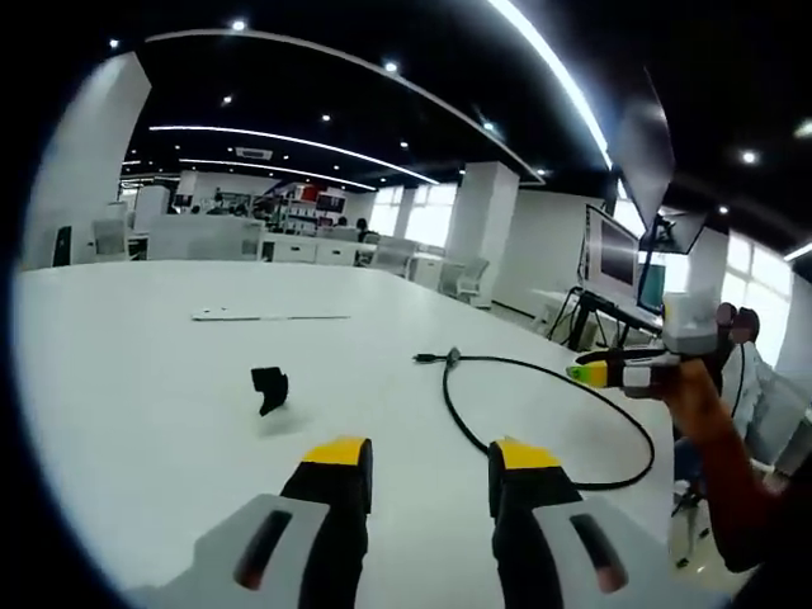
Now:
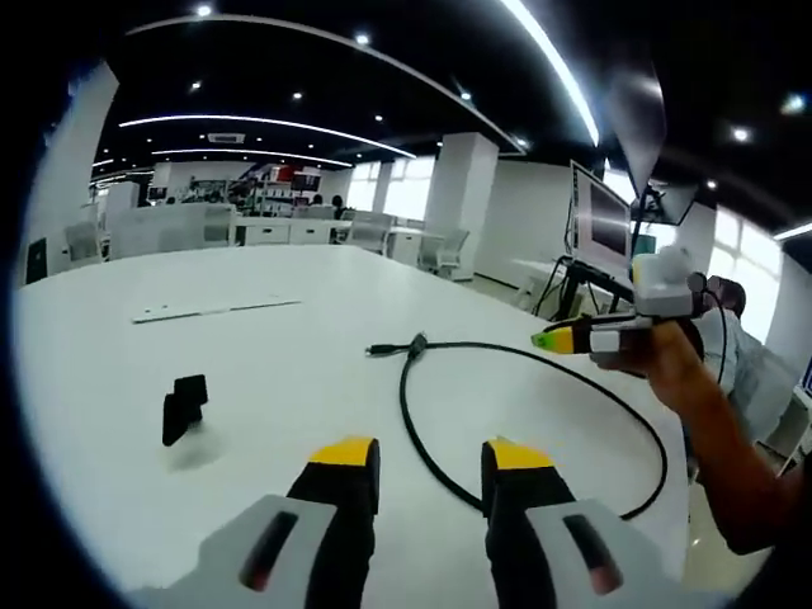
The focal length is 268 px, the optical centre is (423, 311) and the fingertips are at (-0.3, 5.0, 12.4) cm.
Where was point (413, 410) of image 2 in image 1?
[460, 411]
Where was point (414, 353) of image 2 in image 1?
[451, 362]
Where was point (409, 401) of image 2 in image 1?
[454, 403]
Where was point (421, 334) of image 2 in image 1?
[456, 347]
